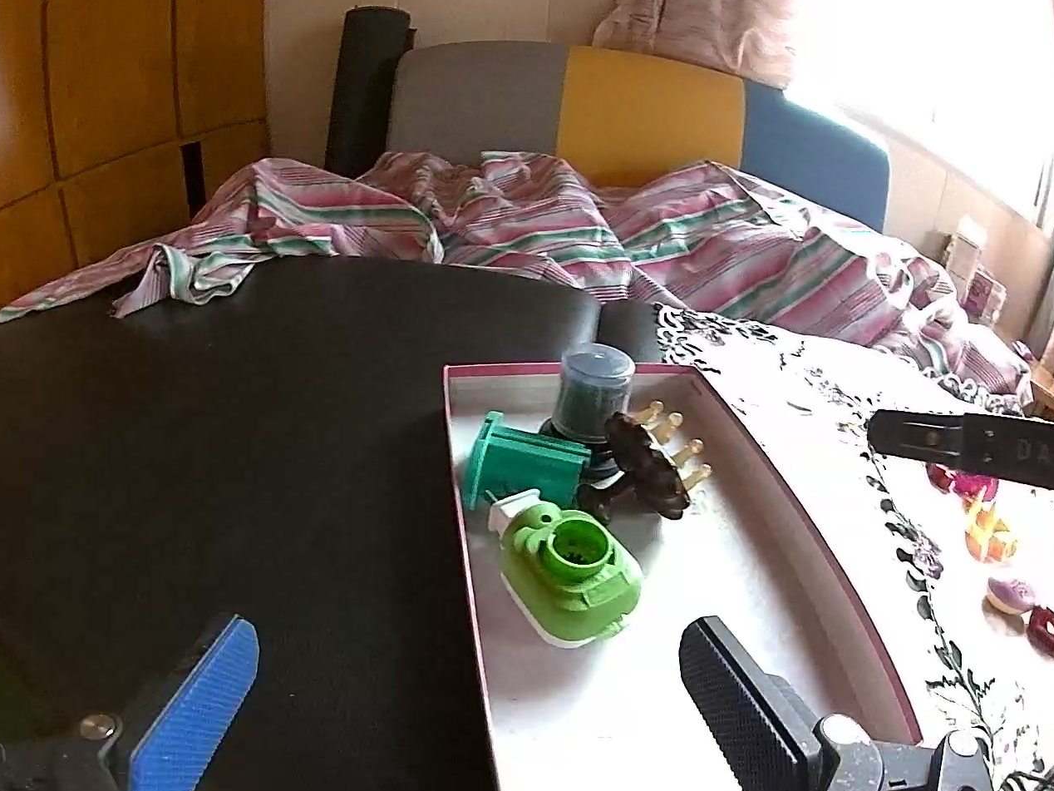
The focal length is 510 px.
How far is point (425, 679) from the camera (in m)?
0.21
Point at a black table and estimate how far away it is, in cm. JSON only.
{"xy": [181, 468], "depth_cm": 30.4}
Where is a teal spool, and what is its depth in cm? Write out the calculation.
Location: (526, 464)
Endpoints: (467, 456), (576, 498)
Size in the image = √((576 − 467)² + (498 − 456)²) = 117 px
Physical size ≈ 6.2 cm
Distance = focal length × physical size / size in the image = 510 × 6.2 / 117 = 27.0 cm
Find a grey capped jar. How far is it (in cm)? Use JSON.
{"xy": [593, 397], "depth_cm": 27.8}
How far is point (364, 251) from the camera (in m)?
0.66
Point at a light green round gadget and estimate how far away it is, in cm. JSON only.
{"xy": [576, 568], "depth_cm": 19.9}
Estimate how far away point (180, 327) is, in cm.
46.1
